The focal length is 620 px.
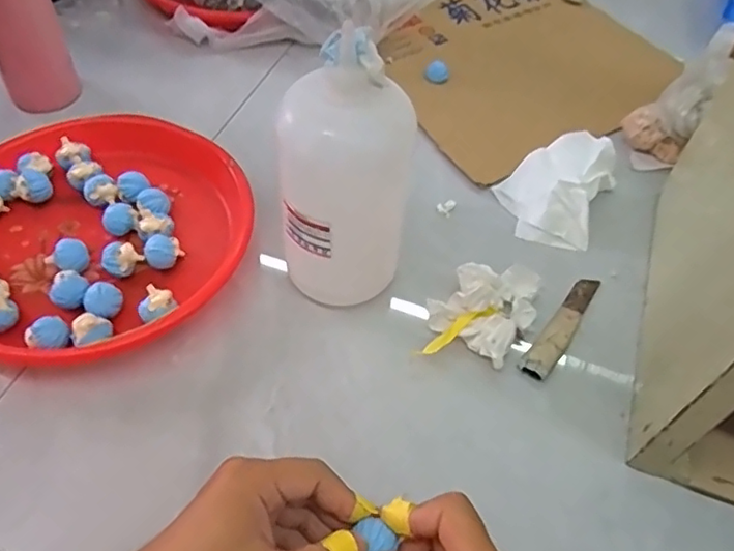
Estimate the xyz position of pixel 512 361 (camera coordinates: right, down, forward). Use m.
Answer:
(0.111, 0.066, 0.471)

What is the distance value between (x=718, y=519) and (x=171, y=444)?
365 millimetres

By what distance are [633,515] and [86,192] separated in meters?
0.487

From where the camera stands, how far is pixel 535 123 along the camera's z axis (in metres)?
0.664

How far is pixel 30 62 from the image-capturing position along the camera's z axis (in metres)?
0.582

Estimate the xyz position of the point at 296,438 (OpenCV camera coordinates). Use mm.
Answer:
(-49, 114, 434)

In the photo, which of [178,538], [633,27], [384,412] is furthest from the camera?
[633,27]

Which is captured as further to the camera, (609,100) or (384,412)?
(609,100)

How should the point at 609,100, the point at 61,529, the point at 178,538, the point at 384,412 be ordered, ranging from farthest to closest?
the point at 609,100, the point at 384,412, the point at 61,529, the point at 178,538

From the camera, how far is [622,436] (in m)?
0.441

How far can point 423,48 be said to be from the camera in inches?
28.51

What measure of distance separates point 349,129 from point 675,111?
0.377 metres

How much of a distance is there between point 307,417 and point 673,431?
9.42 inches

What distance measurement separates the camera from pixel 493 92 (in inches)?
26.99

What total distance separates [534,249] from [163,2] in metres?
0.493

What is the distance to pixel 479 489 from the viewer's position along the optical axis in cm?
41.8

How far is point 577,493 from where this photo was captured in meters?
0.416

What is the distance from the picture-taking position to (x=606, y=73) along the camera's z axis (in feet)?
2.308

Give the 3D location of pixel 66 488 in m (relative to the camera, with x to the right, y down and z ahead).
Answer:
(-0.192, 0.136, 0.397)

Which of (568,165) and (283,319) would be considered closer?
(283,319)

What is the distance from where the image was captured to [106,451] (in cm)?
41.1

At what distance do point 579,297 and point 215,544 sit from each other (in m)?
0.345

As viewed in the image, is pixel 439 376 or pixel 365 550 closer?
pixel 365 550
